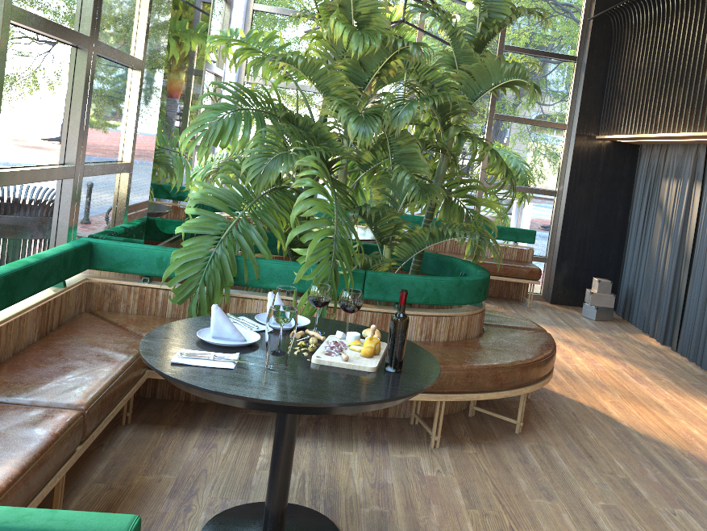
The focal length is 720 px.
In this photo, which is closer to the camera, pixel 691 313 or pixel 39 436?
pixel 39 436

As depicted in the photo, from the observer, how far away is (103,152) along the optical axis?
4118 millimetres

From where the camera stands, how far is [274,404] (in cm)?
225

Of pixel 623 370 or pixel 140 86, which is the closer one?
pixel 140 86

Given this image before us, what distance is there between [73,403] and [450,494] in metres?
1.68

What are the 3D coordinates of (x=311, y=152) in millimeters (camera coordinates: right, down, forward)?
(-240, -651, 4126)

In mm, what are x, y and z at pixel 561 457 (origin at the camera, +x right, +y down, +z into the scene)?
(1148, 1059, 3948)

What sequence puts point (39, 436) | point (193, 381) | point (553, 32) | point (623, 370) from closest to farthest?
point (193, 381) < point (39, 436) < point (623, 370) < point (553, 32)

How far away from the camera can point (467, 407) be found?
459 centimetres

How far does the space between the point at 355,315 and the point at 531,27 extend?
5.41m

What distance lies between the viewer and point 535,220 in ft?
27.8

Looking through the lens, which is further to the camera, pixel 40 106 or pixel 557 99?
pixel 557 99

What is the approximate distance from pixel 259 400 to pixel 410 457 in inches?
68.0

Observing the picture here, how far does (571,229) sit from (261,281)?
5.19 metres

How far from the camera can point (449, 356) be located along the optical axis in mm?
3965

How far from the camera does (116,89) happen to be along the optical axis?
4.06 metres

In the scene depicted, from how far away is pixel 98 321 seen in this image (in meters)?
3.91

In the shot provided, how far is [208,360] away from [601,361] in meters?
4.43

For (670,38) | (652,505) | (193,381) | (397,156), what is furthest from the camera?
(670,38)

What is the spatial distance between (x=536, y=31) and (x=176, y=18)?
525 centimetres

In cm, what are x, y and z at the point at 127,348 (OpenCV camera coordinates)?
(-103, 37, 352)

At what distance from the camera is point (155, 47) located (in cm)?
402

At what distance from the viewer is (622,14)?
754 centimetres
